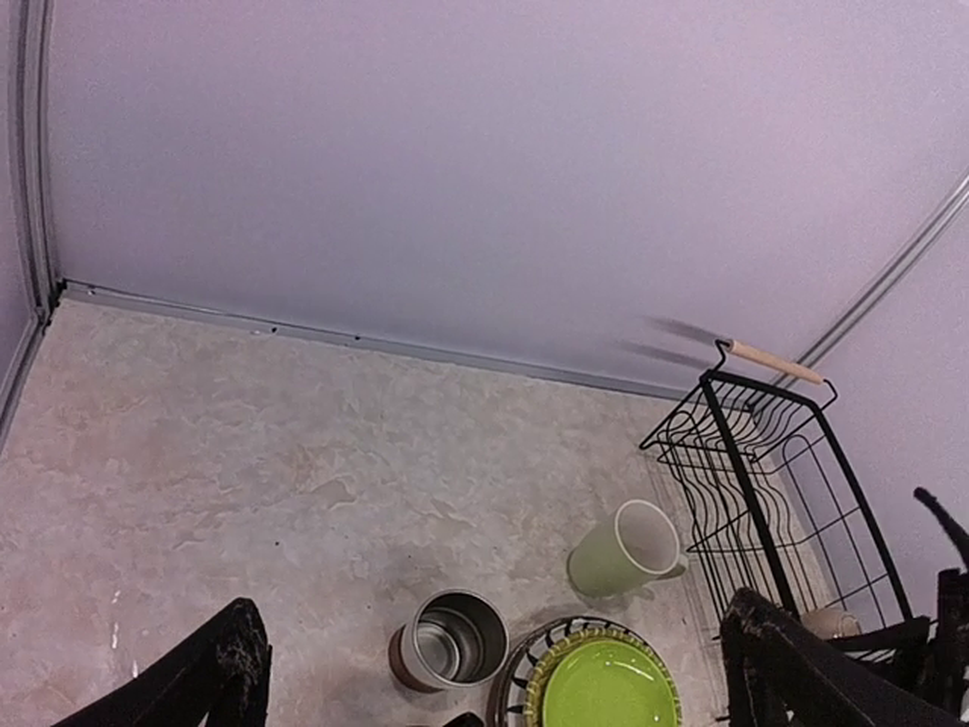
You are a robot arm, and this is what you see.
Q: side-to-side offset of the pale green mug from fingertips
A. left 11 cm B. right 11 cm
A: B. right 11 cm
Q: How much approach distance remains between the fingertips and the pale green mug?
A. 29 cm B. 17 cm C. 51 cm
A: A. 29 cm
